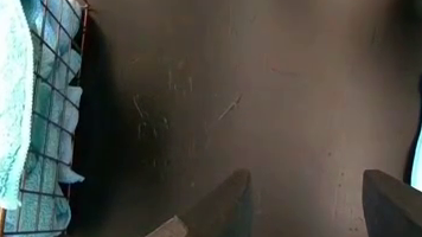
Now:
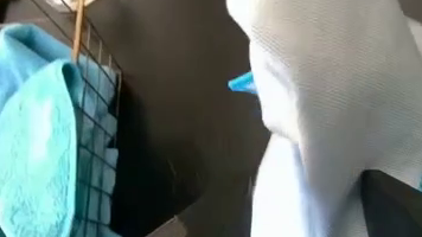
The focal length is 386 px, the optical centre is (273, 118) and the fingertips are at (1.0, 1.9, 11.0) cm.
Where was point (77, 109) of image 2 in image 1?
[35, 36]
